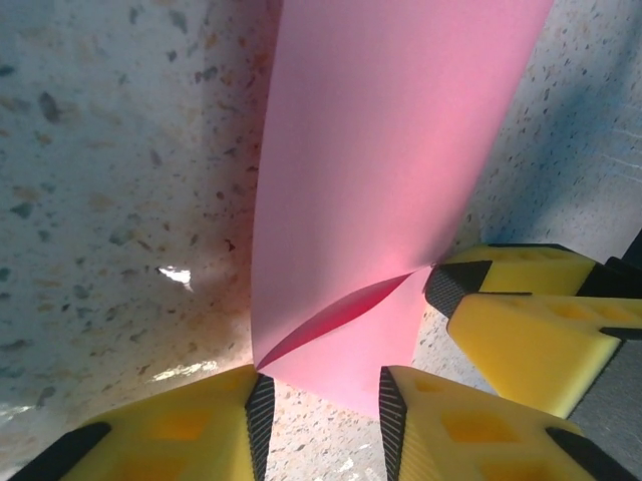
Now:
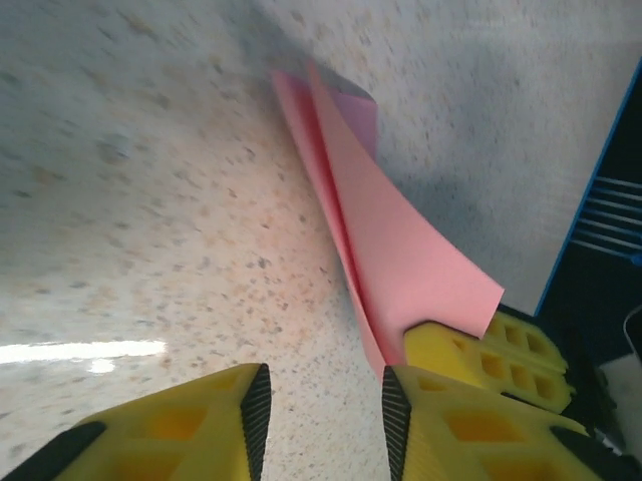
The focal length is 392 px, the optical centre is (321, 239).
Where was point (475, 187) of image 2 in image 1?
[589, 155]
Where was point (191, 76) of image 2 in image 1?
[111, 43]
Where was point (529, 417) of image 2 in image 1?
on the gripper
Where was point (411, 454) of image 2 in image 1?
on the gripper
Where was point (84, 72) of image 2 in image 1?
out of view
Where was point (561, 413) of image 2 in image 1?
moved
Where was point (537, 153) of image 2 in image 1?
out of view
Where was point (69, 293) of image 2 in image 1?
out of view
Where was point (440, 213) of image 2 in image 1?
[539, 197]
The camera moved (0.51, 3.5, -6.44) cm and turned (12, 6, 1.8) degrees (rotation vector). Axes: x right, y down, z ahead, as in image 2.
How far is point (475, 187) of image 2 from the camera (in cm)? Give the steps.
In image 1: (589, 155)
Lens distortion: small
Corrected for the turn = (589, 155) rotated by (-12, -6, -1.8) degrees = (526, 234)
Disparity in x = 526 - 475 = 51 px
Pixels from centre = 526 - 321 = 205 px
Depth = (focal length × move right - pixels from centre × move ahead) / disparity = (392 × 0.51 - 205 × (-6.44)) / 51 = (199.92 - (-1320.2)) / 51 = 1520.12 / 51 = 29.8 cm
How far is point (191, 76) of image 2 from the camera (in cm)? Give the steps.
In image 1: (111, 43)
Lens distortion: small
Corrected for the turn = (111, 43) rotated by (-12, -6, -1.8) degrees = (69, 135)
Disparity in x = 69 - 191 = -122 px
Pixels from centre = 69 - 321 = -252 px
Depth = (focal length × move right - pixels from centre × move ahead) / disparity = (392 × 0.51 - (-252) × (-6.44)) / (-122) = (199.92 - 1622.88) / (-122) = -1422.96 / (-122) = 11.7 cm
